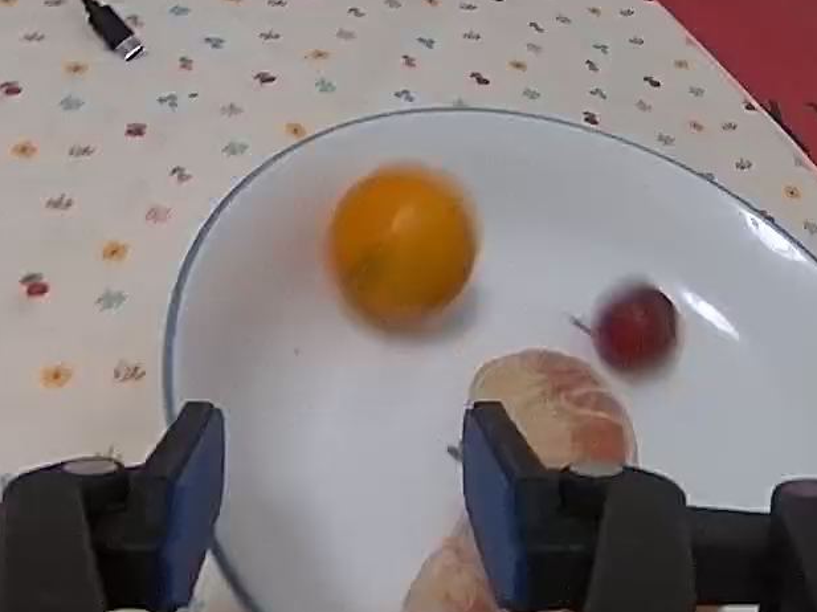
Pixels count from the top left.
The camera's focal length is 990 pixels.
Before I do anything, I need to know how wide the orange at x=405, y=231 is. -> 37 millimeters
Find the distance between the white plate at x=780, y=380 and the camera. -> 266 millimeters
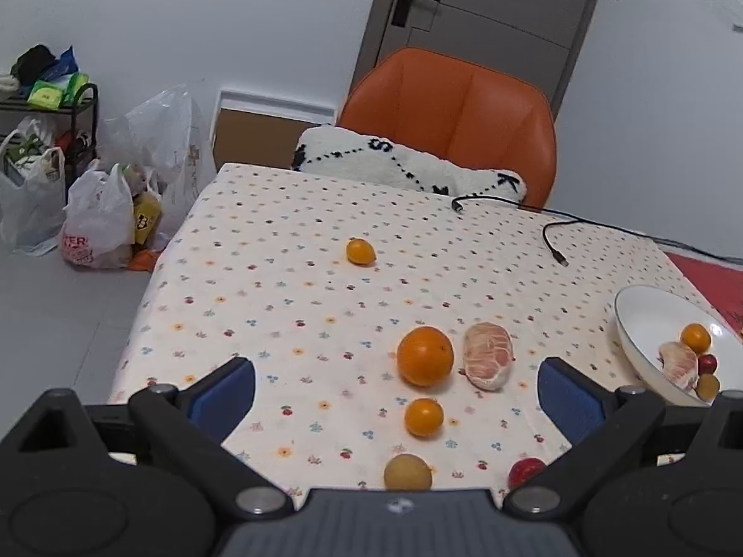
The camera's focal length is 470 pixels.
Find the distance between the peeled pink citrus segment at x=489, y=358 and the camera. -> 352 millimeters
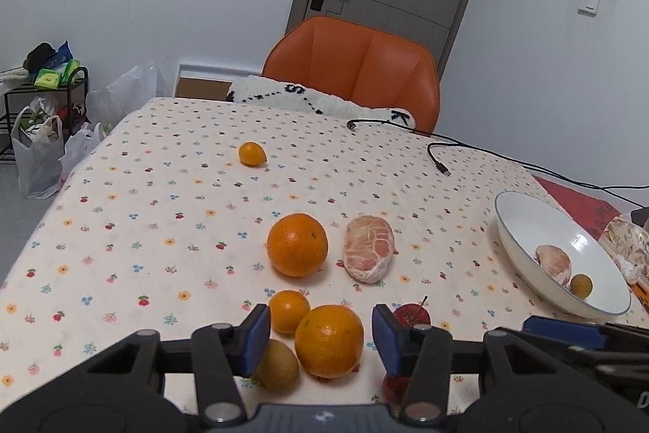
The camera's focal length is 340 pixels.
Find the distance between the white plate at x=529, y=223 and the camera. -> 373 millimeters
